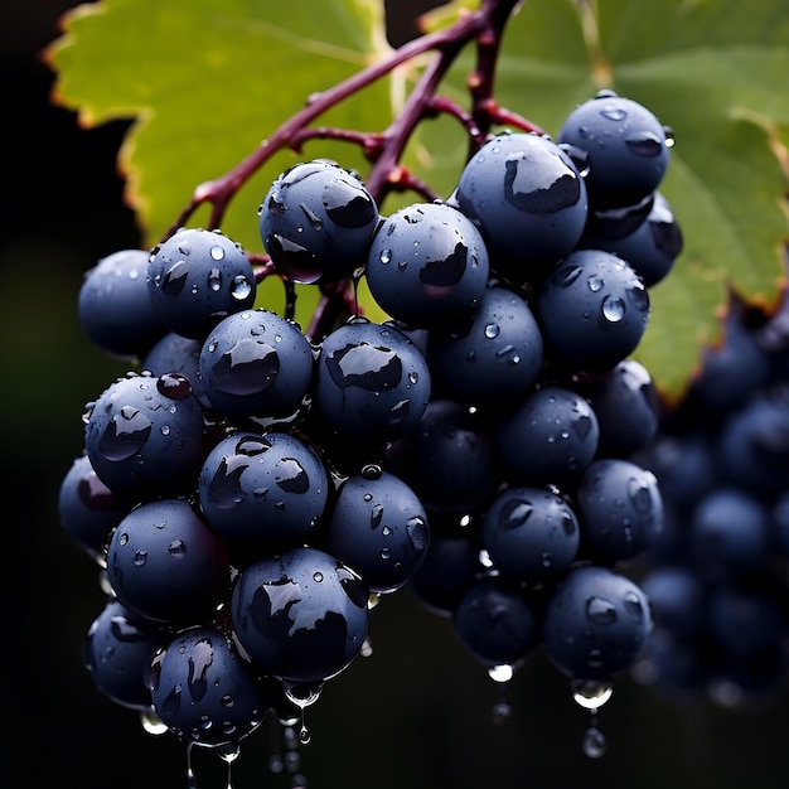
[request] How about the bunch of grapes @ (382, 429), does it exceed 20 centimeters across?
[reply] No
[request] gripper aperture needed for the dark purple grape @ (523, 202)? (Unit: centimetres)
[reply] 1.6
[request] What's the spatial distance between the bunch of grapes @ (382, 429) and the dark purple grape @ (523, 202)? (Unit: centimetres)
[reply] 3.6
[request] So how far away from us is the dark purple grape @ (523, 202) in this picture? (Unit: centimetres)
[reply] 25.2
